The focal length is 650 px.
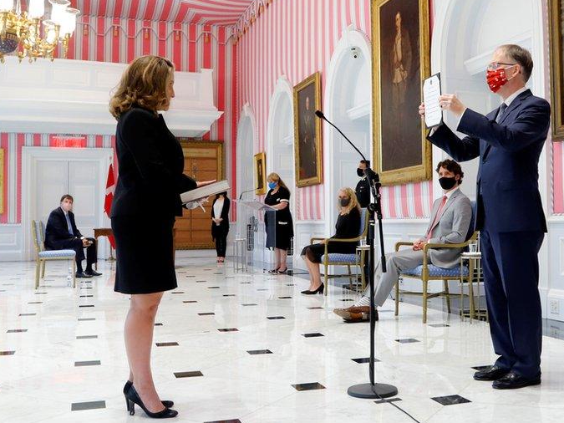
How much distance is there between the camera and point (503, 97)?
3138 millimetres

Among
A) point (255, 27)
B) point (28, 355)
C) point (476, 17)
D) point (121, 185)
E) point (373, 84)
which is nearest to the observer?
point (121, 185)

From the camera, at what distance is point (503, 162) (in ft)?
9.77

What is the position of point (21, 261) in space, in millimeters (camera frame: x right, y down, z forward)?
(-5331, 1017, 13330)

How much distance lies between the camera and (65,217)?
8.63 metres

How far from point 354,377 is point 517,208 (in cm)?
115

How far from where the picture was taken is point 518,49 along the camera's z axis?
302 centimetres

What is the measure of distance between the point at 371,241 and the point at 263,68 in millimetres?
9703

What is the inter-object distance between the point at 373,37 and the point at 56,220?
15.1ft

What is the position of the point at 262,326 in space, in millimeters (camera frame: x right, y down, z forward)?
(-143, 859, 4853)

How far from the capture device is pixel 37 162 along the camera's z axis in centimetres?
1377

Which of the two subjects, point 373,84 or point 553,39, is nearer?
point 553,39

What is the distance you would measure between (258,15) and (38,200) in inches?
238

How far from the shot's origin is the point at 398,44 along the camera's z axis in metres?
7.03

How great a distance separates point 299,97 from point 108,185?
4242mm

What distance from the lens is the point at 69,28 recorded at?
8.87 metres

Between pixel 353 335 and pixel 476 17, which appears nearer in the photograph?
pixel 353 335

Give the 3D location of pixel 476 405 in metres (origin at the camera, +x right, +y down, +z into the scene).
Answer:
(0.82, 0.82, 2.73)

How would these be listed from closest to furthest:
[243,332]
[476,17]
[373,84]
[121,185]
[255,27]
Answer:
[121,185]
[243,332]
[476,17]
[373,84]
[255,27]

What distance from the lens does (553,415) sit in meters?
2.58

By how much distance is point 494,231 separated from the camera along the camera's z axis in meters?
3.03

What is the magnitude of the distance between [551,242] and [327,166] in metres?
4.47

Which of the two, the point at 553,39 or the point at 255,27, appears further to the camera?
the point at 255,27
